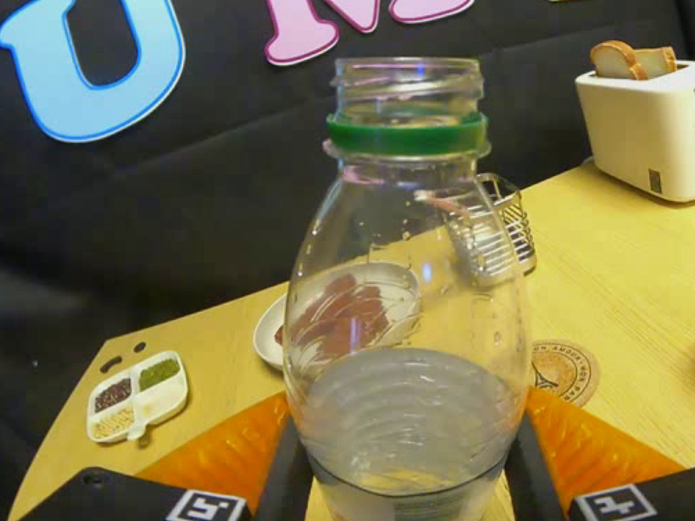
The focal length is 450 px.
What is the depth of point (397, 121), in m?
0.082
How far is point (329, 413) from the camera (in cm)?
9.0
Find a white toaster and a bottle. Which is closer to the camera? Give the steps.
White toaster: at (659, 121), depth ~ 45.5 cm
Bottle: at (407, 294), depth ~ 8.4 cm
Comparison: 8.4 < 45.5
Answer: bottle
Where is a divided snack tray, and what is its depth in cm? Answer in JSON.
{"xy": [142, 402], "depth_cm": 36.9}
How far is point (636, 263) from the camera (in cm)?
41.2
